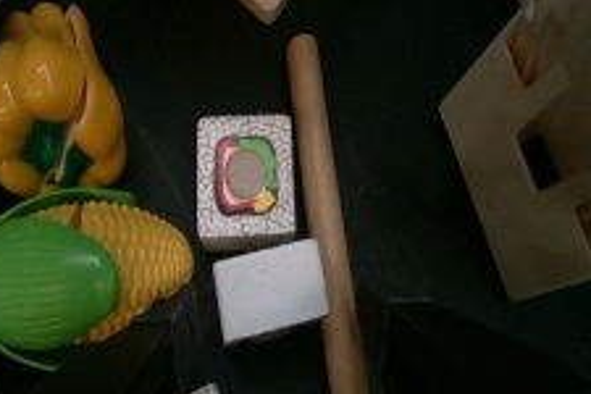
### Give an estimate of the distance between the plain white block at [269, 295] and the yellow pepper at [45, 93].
Approximately 9.1 cm.

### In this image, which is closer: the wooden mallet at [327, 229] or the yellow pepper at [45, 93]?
The yellow pepper.

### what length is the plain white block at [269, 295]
Approximately 3.6 cm.

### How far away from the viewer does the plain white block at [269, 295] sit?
Approximately 14.0 cm.

